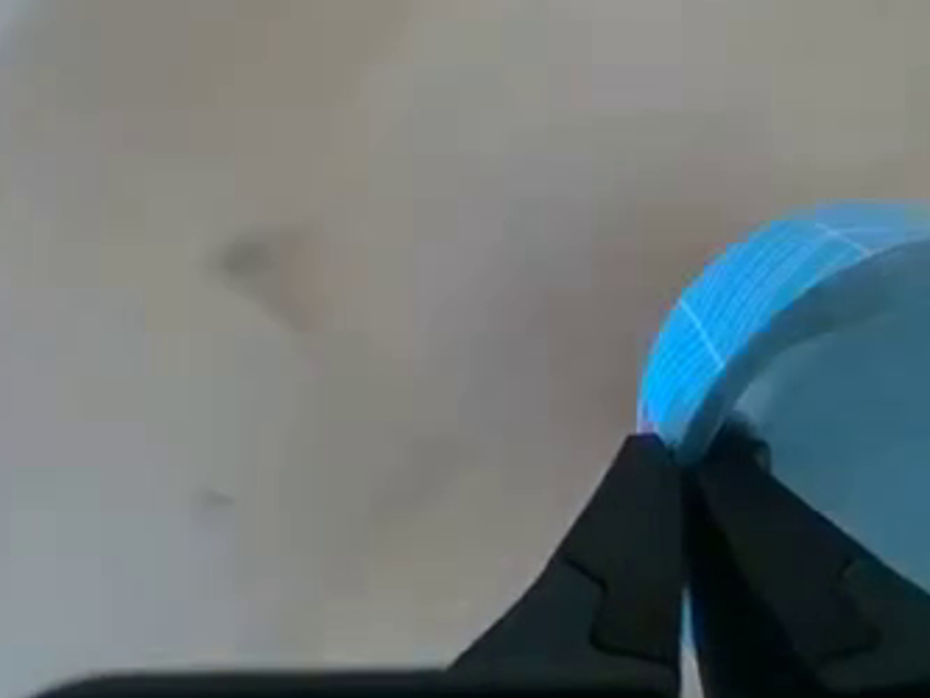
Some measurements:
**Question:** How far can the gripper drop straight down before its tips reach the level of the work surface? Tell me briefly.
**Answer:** The drop is 38mm.

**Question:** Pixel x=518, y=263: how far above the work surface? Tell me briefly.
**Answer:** It's 0mm up.

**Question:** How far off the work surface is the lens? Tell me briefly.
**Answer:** The camera is at 146mm.

